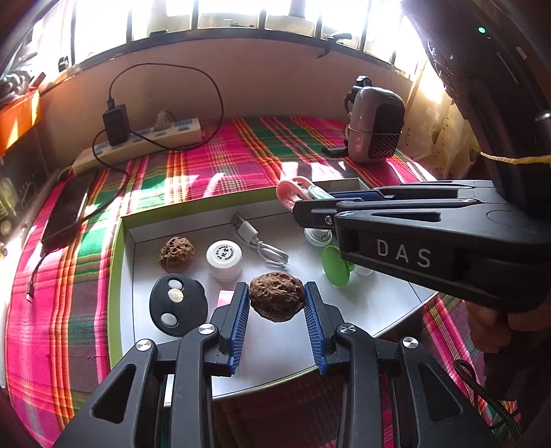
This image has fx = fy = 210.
**Question:** The brown wrinkled walnut at <276, 294> less wide than 54 millimeters?
**Answer:** yes

**Question:** Report the depth value at the pink clip at <289, 192>. (Unit: millimetres)
**Answer:** 154 millimeters

